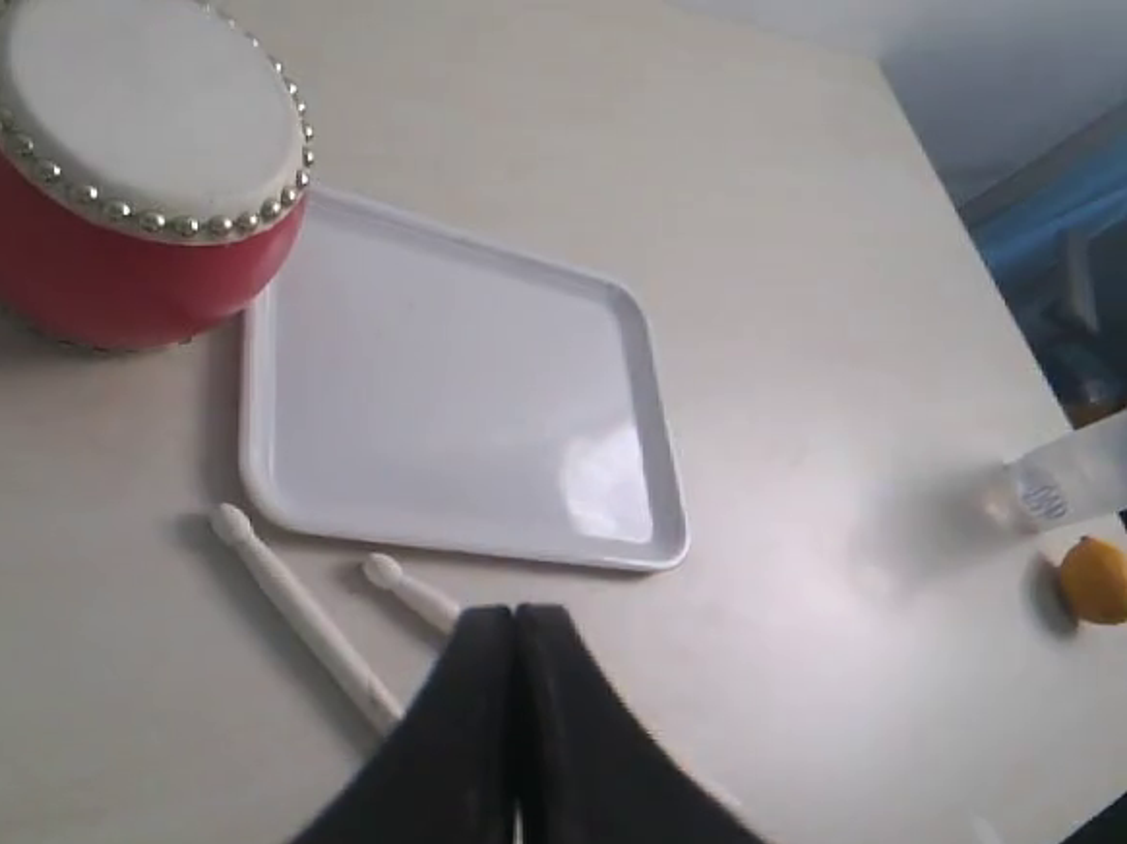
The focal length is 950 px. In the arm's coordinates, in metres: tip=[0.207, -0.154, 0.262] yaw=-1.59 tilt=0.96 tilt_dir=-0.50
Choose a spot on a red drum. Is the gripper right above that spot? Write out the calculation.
Red drum: at (72, 291)
Going straight down, the gripper lands at: (54, 813)
Error right in the image ≈ -0.038 m
Error up in the image ≈ 0.173 m
Image right, in the arm's axes = (cos(yaw), sin(yaw)) = (cos(-1.59), sin(-1.59)) = (-0.019, -1.000)
Image up, in the arm's axes = (-sin(yaw), cos(yaw)) = (1.000, -0.019)
Move = error right × image right + error up × image up = -0.038 × (-0.019, -1.000) + 0.173 × (1.000, -0.019) = (0.174, 0.035) m
Goal = tip + move = (0.207, -0.154) + (0.174, 0.035) = (0.381, -0.119) m
Distance to move = √(0.174² + 0.035²) = 0.177 m
Lined up (within 0.02 m)? 0.177 ≥ 0.02, so no
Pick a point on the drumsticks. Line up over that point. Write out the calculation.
Drumsticks: at (304, 610)
Going straight down, the gripper lands at: (54, 813)
Error right in the image ≈ 0.080 m
Error up in the image ≈ 0.082 m
Image right, in the arm's axes = (cos(yaw), sin(yaw)) = (cos(-1.59), sin(-1.59)) = (-0.019, -1.000)
Image up, in the arm's axes = (-sin(yaw), cos(yaw)) = (1.000, -0.019)
Move = error right × image right + error up × image up = 0.080 × (-0.019, -1.000) + 0.082 × (1.000, -0.019) = (0.080, -0.082) m
Goal = tip + move = (0.207, -0.154) + (0.080, -0.082) = (0.287, -0.236) m
Distance to move = √(0.080² + (-0.082)²) = 0.115 m
Lined up already (within 0.02 m)? 0.115 ≥ 0.02, so no
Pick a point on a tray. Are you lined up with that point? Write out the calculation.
Tray: at (452, 388)
Going straight down, the gripper lands at: (54, 813)
Error right in the image ≈ 0.153 m
Error up in the image ≈ 0.214 m
Image right, in the arm's axes = (cos(yaw), sin(yaw)) = (cos(-1.59), sin(-1.59)) = (-0.019, -1.000)
Image up, in the arm's axes = (-sin(yaw), cos(yaw)) = (1.000, -0.019)
Move = error right × image right + error up × image up = 0.153 × (-0.019, -1.000) + 0.214 × (1.000, -0.019) = (0.211, -0.157) m
Goal = tip + move = (0.207, -0.154) + (0.211, -0.157) = (0.418, -0.311) m
Distance to move = √(0.211² + (-0.157)²) = 0.263 m
Lined up (within 0.02 m)? 0.263 ≥ 0.02, so no
